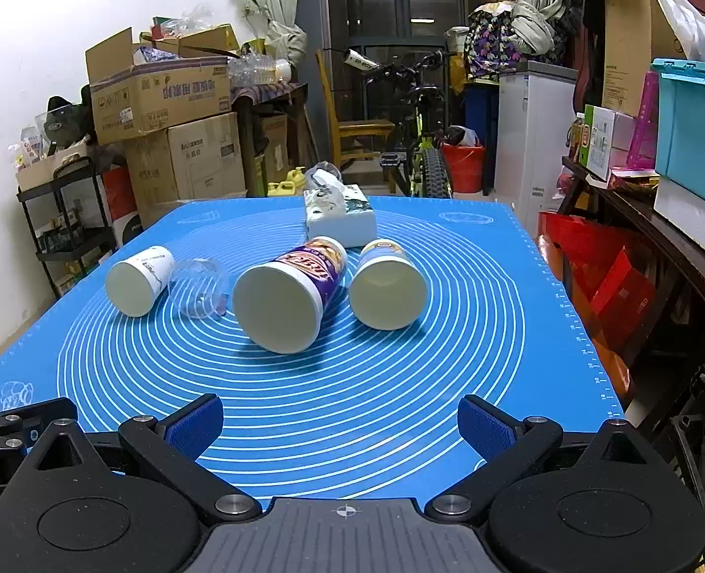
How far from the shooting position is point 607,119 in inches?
30.36

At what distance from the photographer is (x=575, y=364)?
280 millimetres

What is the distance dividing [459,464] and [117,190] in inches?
53.41

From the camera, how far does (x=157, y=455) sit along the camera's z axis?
0.068 m

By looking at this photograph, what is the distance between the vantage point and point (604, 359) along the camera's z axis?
0.626 meters

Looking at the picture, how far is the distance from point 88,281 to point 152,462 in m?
0.539

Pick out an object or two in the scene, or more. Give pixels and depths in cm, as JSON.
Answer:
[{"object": "tissue box", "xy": [341, 218], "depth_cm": 46.7}]

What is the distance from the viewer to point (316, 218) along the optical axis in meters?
0.464

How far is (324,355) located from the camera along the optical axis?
312mm

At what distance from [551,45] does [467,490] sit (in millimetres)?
2161

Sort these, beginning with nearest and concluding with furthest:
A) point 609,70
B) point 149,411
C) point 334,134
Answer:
point 149,411, point 609,70, point 334,134

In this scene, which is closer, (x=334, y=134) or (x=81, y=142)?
(x=81, y=142)

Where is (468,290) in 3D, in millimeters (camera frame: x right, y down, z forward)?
(127, 3, 392)

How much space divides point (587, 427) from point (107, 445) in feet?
0.951

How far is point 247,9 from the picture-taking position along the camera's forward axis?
1.687 metres

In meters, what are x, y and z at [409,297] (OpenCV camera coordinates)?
(0.050, 0.009, 0.323)

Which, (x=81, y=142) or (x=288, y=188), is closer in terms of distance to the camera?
(x=81, y=142)

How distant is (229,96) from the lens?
1230mm
